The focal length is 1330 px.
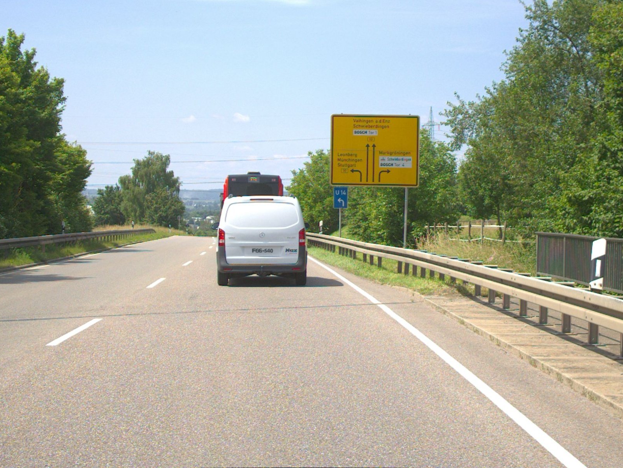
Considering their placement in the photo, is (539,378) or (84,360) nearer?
(539,378)

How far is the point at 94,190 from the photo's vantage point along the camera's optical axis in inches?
3138

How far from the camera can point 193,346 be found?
49.9ft

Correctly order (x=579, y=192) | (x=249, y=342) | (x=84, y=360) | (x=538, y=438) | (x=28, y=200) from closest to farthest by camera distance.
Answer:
(x=538, y=438)
(x=84, y=360)
(x=249, y=342)
(x=579, y=192)
(x=28, y=200)

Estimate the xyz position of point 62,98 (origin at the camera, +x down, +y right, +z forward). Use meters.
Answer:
(-5.91, -10.90, 58.41)

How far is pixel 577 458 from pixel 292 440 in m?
1.93

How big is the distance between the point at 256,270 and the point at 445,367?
529 inches

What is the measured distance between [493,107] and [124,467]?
1228 inches

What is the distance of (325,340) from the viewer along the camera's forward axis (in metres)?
15.9

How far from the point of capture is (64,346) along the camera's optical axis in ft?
49.6

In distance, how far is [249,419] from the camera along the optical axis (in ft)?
32.3

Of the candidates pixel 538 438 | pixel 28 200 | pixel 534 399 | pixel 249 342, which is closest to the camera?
pixel 538 438

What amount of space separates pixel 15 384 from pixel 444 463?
16.2 feet

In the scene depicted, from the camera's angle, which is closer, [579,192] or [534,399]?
[534,399]

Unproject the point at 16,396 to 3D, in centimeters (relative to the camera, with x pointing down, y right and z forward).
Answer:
(132, -241, 1090)

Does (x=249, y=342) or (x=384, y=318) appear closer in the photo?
(x=249, y=342)

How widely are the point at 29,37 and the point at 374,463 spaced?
50110mm

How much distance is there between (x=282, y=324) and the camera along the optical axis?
59.6ft

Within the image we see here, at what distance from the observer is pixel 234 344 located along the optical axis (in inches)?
604

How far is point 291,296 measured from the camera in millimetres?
24128

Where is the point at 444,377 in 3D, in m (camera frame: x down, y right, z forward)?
(1.32, 1.23, 12.38)

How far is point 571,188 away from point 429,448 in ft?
80.2

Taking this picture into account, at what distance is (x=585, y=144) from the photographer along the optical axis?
106ft
